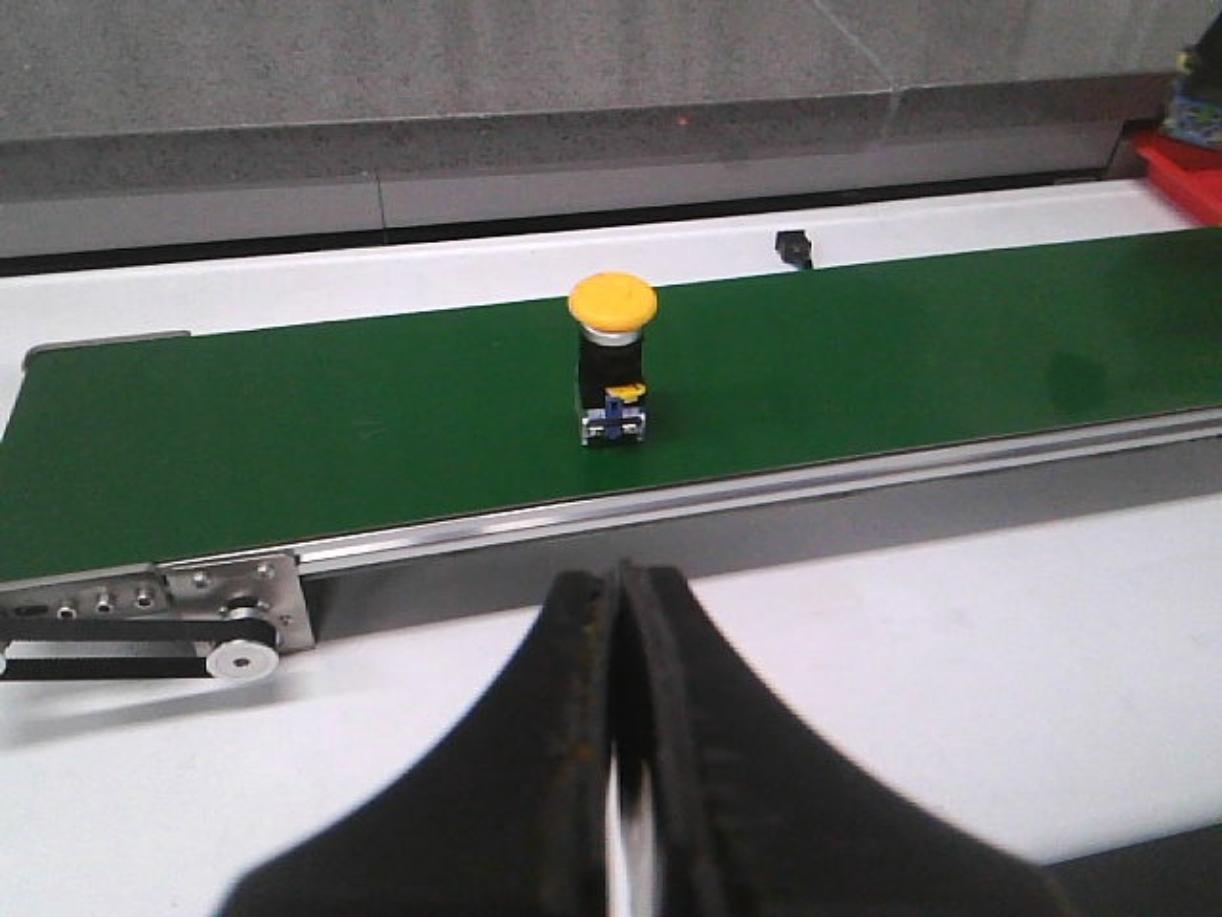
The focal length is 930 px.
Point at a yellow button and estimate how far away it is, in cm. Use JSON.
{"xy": [613, 304], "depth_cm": 38.9}
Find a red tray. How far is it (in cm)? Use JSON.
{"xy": [1186, 170], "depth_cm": 78.8}
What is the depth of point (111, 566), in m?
0.376
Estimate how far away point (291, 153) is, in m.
0.613
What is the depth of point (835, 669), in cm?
43.1
